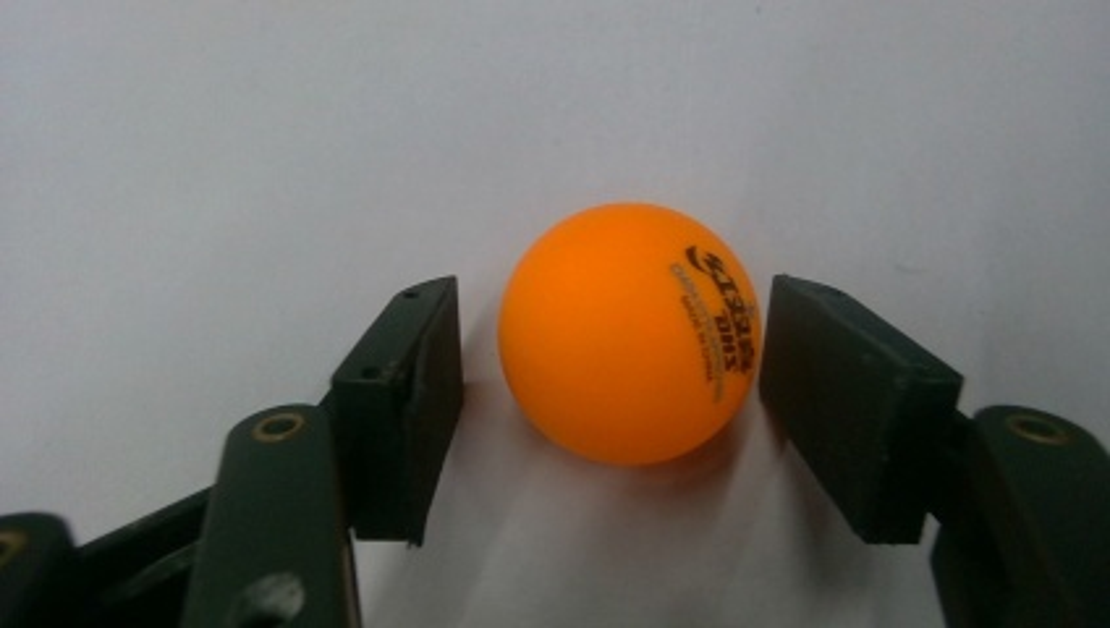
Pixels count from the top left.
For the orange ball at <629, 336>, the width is 4 centimetres.
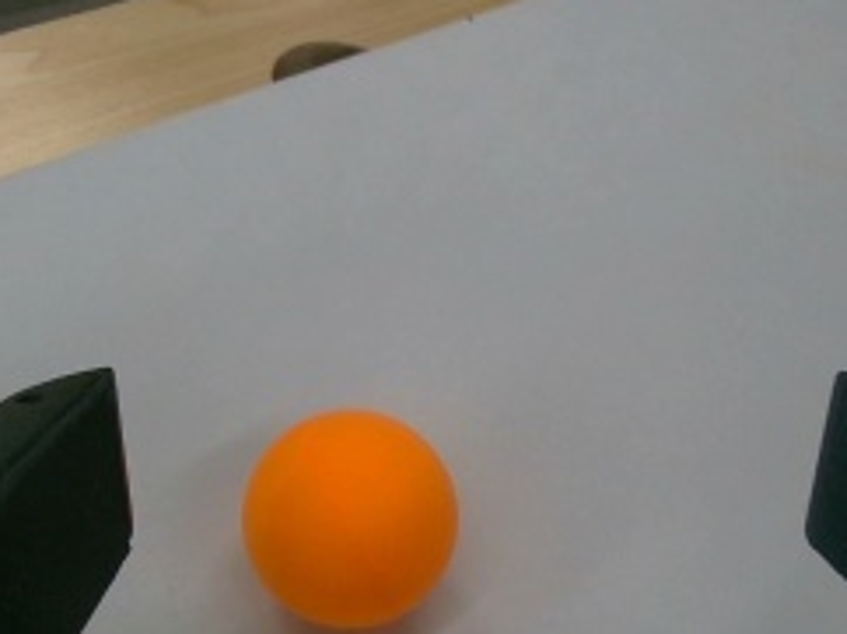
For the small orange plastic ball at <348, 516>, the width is 4 centimetres.
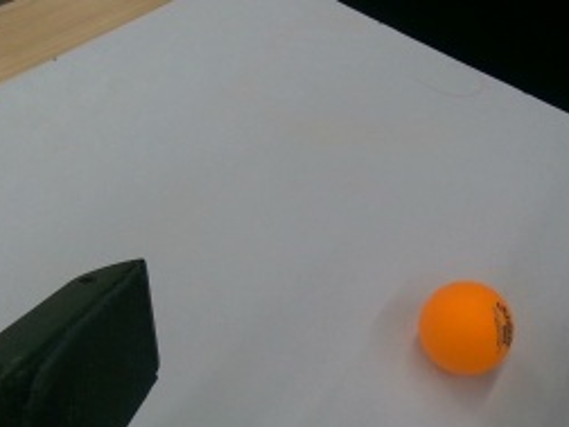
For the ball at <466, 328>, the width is 4 centimetres.
